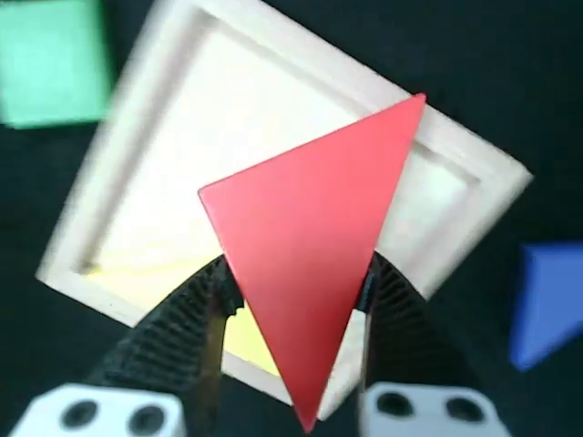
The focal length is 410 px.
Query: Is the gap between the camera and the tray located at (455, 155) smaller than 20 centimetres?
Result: yes
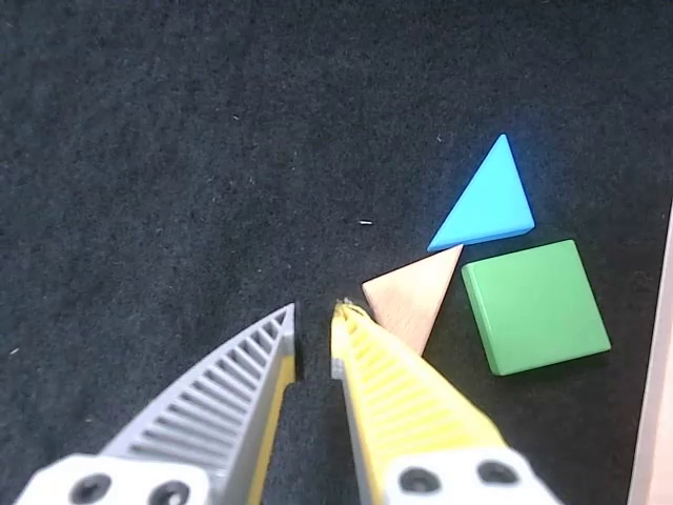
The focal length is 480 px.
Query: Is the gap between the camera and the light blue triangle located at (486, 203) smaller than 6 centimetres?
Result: no
